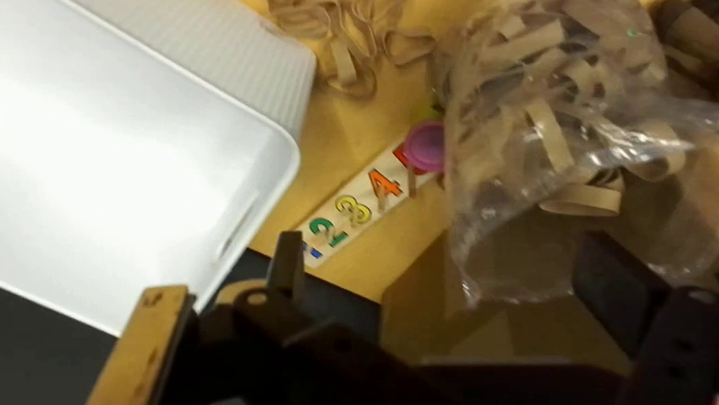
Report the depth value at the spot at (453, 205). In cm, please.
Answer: Approx. 26.0 cm
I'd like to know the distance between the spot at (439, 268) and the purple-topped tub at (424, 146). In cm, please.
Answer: Approx. 14.7 cm
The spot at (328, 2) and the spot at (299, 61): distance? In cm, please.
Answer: Approx. 5.5 cm
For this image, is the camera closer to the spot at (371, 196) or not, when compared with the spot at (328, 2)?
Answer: No
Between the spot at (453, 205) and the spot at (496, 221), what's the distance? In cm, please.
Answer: Approx. 3.0 cm
